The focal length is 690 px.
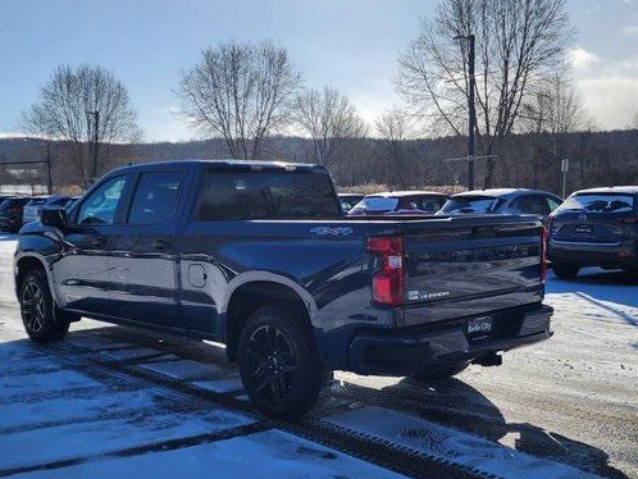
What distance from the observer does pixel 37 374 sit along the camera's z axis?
6035 mm

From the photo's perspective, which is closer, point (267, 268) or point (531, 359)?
point (267, 268)

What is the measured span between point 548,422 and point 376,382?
61.0 inches

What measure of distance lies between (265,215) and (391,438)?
2.24 m

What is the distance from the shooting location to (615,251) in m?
11.2

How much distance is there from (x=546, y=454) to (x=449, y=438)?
60 cm

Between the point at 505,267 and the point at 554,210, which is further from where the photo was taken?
the point at 554,210

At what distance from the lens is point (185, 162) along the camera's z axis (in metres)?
5.83

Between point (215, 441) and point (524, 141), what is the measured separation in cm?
4522

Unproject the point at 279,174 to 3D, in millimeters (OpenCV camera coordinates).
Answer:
(-345, -570, 6092)

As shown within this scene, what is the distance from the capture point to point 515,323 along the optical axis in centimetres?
488

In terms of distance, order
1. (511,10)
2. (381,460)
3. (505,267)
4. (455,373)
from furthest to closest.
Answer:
(511,10)
(455,373)
(505,267)
(381,460)

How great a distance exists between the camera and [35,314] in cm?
748

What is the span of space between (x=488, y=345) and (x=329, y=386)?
1.55m

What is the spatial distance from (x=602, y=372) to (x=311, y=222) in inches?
128

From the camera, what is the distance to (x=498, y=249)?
15.6 feet

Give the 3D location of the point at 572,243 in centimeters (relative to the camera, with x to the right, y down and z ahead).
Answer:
(427, 8, 1168)

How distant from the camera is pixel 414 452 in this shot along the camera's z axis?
4.21 m

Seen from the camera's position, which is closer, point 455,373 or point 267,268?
point 267,268

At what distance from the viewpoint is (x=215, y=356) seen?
22.3 ft

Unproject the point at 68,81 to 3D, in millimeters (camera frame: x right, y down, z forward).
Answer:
(-27341, -17260, 75319)

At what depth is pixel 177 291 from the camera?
220 inches

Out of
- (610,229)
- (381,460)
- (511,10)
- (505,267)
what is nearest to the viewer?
(381,460)
